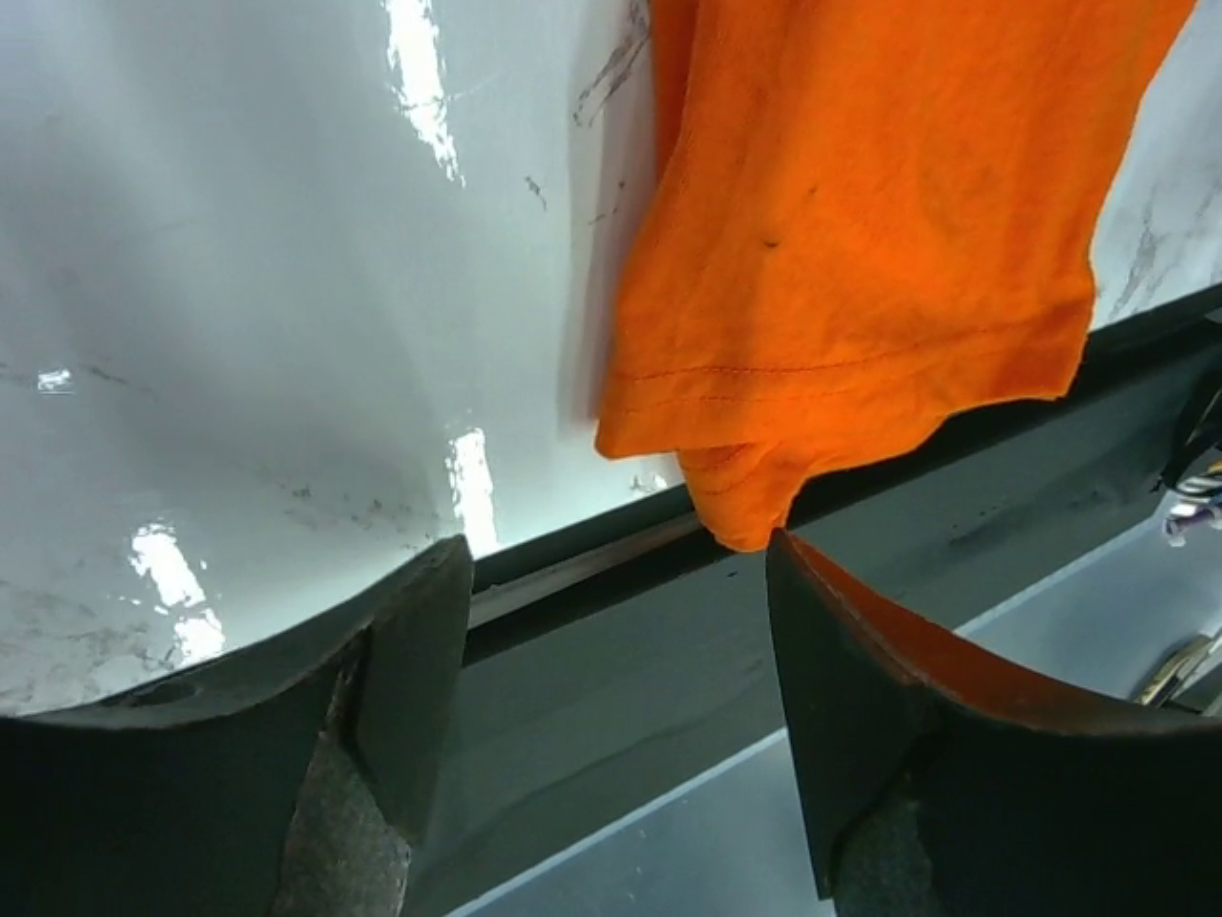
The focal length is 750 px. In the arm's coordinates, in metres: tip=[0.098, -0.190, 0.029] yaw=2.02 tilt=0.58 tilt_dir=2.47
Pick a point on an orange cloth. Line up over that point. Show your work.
Orange cloth: pixel (860, 266)
Spot straight below the gripper: (556, 487)
Offset right in the picture ≈ 0.068 m
Offset up in the picture ≈ 0.042 m
Picture right, in the arm's axes = (cos(yaw), sin(yaw)) = (cos(2.02), sin(2.02)) = (-0.434, 0.901)
Picture up, in the arm's axes = (-sin(yaw), cos(yaw)) = (-0.901, -0.434)
Move = offset right × picture right + offset up × picture up = 0.068 × (-0.434, 0.901) + 0.042 × (-0.901, -0.434) = (-0.067, 0.043) m
Target = tip + move = (0.098, -0.190) + (-0.067, 0.043) = (0.031, -0.147) m
Length of the move = √((-0.067)² + 0.043²) = 0.080 m
Lined up to begin with (within 0.02 m)? 0.080 ≥ 0.02, so no
